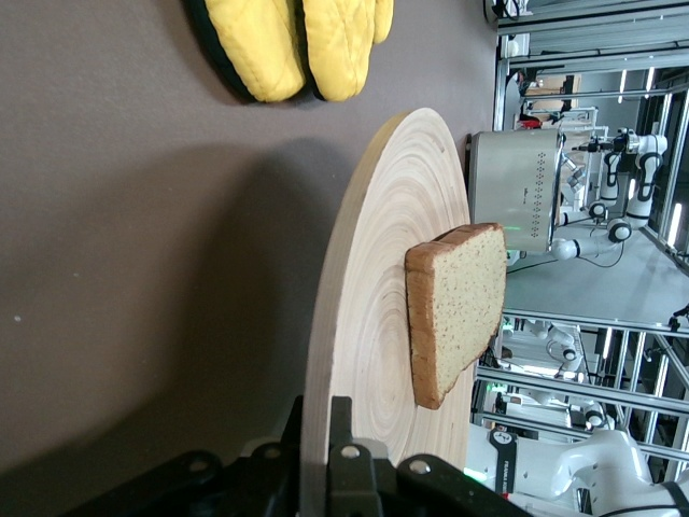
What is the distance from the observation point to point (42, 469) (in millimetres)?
119

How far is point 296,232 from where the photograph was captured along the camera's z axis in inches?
9.54

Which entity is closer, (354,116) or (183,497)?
(183,497)

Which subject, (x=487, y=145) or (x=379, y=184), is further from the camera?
(x=487, y=145)

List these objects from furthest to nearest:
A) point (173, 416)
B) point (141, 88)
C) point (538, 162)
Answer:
point (538, 162) > point (173, 416) > point (141, 88)

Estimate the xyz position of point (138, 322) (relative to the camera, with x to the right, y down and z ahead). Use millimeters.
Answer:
(-74, 21, 146)

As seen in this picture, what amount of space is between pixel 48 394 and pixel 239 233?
0.319 feet

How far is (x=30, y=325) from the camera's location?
0.113 meters

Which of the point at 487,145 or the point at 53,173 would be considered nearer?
the point at 53,173

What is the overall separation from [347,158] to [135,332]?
201 mm

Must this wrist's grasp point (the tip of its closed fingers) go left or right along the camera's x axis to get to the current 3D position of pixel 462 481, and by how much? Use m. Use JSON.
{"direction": "right", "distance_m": 0.039}

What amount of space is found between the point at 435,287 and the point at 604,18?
4.381 feet

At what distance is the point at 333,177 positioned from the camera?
284mm

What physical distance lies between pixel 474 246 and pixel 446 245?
36 mm

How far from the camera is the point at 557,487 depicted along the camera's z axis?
814 millimetres

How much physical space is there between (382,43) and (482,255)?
8.00 inches

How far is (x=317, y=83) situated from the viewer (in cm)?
20.3

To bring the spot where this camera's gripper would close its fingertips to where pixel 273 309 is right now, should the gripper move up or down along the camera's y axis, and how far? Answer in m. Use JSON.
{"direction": "up", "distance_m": 0.037}

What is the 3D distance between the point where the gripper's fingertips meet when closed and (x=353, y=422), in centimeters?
1.9

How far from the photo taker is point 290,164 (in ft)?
0.753

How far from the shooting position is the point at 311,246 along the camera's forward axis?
0.858 feet

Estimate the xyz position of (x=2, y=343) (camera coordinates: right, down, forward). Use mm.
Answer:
(-90, 21, 107)

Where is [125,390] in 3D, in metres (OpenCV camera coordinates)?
(-0.077, 0.044, 0.143)

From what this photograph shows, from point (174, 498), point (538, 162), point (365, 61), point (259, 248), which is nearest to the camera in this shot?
point (174, 498)

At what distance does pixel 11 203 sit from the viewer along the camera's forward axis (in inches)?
4.20

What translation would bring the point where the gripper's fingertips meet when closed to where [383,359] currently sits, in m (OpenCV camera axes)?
(0.029, -0.014, 0.048)

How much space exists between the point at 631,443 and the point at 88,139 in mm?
1063
